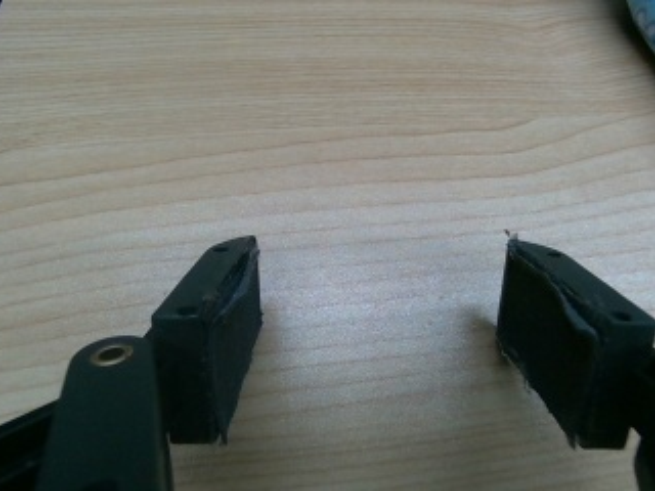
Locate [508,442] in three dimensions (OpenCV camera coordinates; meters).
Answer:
(0.039, 0.043, 0.095)

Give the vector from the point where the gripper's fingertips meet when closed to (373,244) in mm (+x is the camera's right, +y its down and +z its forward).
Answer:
(0, -8, 7)

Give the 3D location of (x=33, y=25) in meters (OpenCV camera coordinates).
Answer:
(-0.111, -0.083, 0.169)

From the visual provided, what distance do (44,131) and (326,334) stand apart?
11.1 centimetres

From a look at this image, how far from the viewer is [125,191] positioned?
129 mm

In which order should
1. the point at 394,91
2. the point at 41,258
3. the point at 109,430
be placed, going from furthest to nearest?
1. the point at 394,91
2. the point at 41,258
3. the point at 109,430

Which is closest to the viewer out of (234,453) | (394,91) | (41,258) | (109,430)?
(109,430)

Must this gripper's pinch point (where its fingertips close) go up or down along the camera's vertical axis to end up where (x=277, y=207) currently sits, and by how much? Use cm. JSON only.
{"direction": "up", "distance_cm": 1.8}

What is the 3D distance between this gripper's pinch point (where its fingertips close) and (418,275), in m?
0.011

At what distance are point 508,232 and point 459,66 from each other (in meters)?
0.069

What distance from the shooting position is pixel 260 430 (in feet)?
0.319

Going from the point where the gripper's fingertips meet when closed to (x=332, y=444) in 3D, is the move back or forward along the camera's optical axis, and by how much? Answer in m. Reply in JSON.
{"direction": "back", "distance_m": 0.018}

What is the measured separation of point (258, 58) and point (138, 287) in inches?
3.64

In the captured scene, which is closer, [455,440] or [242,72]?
[455,440]

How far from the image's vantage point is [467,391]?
100 millimetres

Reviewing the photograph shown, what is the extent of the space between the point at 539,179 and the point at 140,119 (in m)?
0.126

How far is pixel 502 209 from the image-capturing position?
12.5 centimetres

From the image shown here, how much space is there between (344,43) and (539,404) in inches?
5.26

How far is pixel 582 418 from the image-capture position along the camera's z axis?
68 mm

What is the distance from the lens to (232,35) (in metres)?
0.165

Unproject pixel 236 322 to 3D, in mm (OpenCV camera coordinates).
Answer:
(-16, 14, 79)

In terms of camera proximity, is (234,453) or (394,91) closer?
(234,453)

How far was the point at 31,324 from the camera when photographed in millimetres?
110

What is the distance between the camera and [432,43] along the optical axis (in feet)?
0.532

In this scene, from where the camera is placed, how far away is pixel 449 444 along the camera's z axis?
95mm

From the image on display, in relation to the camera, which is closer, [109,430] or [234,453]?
[109,430]

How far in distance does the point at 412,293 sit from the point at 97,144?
0.106 metres
